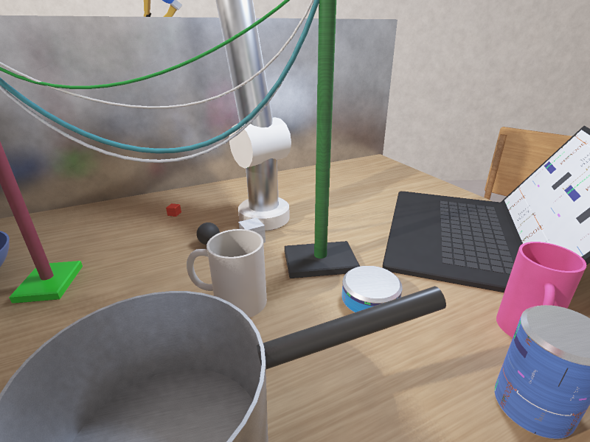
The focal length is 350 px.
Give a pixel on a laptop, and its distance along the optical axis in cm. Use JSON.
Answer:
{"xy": [492, 228], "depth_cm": 69.5}

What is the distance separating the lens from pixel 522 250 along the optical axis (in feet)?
1.482

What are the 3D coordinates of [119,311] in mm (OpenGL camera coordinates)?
(-178, -92, -359)

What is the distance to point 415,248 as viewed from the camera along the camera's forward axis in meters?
0.633

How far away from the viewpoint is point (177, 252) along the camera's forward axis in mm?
652

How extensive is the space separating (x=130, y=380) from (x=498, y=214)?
736 mm

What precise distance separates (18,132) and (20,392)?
654 millimetres

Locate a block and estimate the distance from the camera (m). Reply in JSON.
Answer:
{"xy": [173, 210], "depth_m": 0.772}

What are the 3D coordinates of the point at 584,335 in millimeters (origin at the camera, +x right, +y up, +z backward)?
(260, -103, -318)

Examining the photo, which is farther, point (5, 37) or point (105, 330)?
point (5, 37)

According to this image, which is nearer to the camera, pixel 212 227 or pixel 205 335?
pixel 205 335

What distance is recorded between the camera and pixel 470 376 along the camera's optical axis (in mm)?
410

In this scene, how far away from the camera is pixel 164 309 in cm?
37.7

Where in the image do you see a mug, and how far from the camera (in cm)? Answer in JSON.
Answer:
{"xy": [539, 281], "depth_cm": 41.4}

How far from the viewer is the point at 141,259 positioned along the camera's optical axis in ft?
2.071

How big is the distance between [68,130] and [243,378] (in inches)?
27.07

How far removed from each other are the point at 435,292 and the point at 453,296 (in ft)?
0.811

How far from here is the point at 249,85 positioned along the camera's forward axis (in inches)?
24.62

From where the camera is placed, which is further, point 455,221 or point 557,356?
point 455,221

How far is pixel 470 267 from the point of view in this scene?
57.9cm
